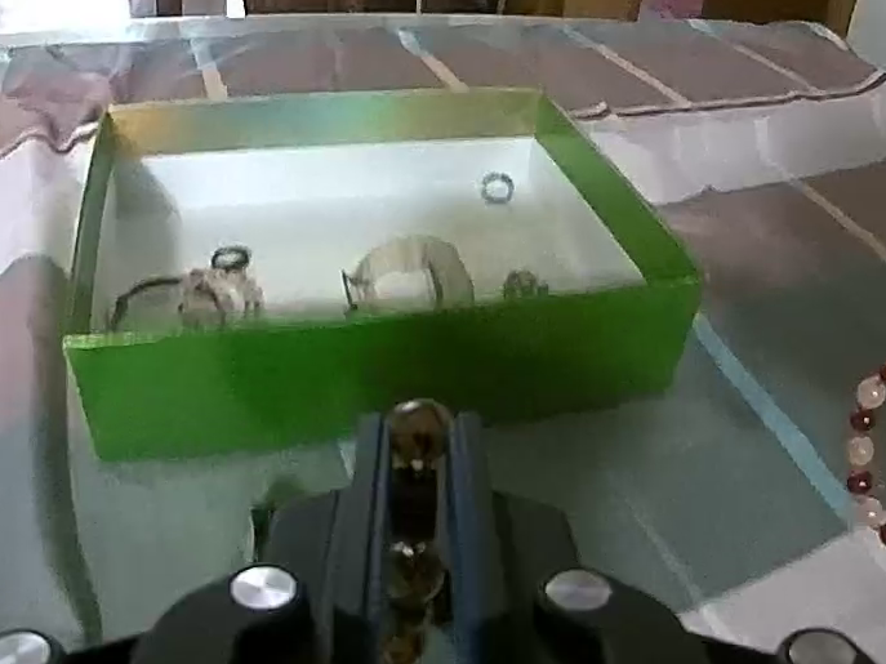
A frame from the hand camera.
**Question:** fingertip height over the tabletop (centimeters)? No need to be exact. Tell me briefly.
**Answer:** The drop is 17 cm.

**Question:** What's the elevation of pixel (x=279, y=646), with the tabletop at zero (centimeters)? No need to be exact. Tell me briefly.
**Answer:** Its height is 20 cm.

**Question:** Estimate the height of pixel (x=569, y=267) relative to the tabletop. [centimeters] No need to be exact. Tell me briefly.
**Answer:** It's 0 cm up.

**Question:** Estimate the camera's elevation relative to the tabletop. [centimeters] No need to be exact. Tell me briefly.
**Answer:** It's 27 cm up.

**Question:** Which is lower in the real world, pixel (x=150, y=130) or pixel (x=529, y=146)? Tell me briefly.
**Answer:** It's pixel (x=529, y=146).

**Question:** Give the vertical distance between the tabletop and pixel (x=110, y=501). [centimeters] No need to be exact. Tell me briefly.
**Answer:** Its height is 0 cm.

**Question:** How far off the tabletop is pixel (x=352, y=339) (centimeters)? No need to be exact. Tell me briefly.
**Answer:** Its height is 6 cm.

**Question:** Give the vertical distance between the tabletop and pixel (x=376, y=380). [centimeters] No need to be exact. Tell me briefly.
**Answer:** Its height is 4 cm.

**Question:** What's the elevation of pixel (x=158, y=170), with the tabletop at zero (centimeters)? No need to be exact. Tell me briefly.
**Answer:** Its height is 3 cm.

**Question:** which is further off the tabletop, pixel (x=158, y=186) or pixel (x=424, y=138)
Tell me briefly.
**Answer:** It's pixel (x=424, y=138).

